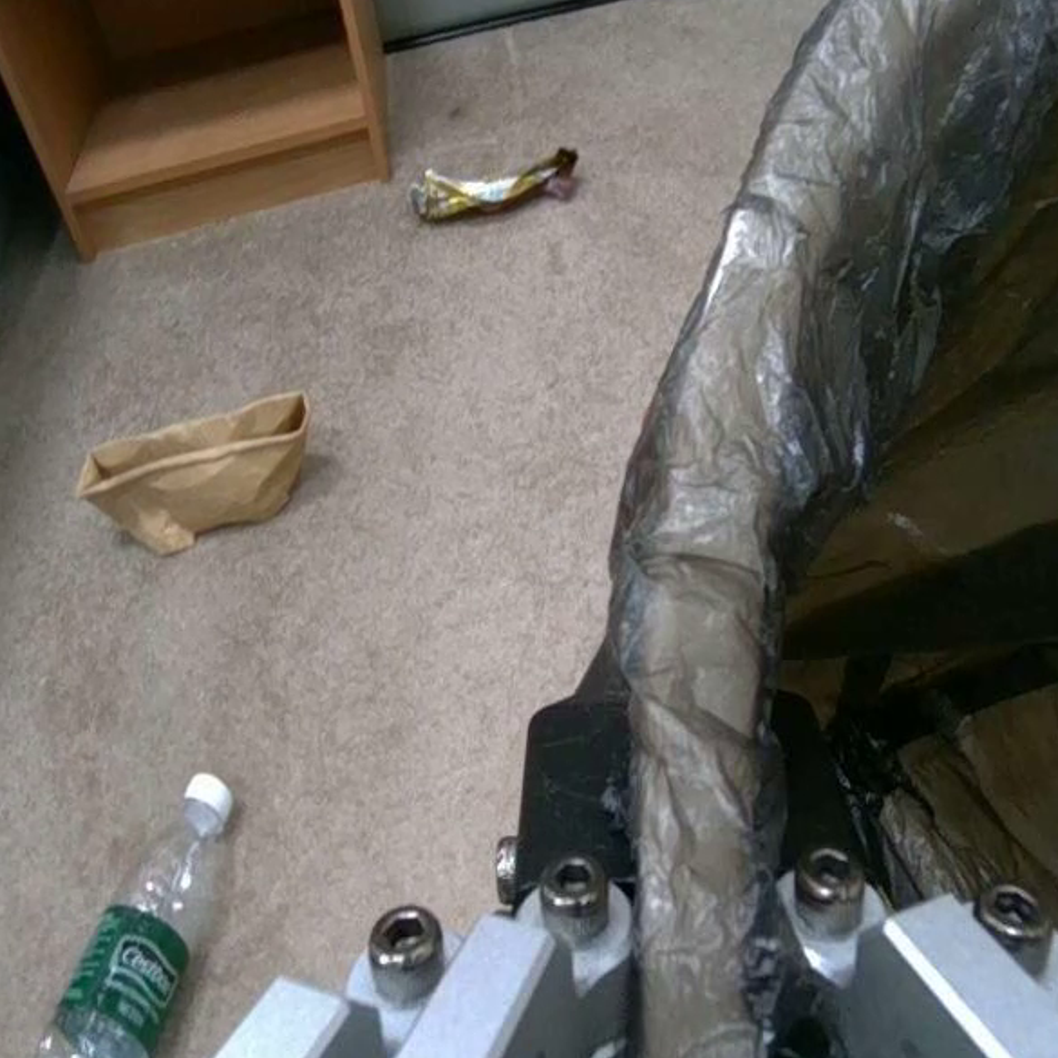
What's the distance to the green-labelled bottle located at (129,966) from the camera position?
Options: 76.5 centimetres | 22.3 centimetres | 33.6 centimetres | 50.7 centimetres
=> 50.7 centimetres
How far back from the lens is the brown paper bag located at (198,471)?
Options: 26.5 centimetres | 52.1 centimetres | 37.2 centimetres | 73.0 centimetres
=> 73.0 centimetres
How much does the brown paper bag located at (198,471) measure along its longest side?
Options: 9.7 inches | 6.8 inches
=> 6.8 inches
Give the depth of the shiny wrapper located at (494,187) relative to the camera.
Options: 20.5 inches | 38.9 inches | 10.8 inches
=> 38.9 inches
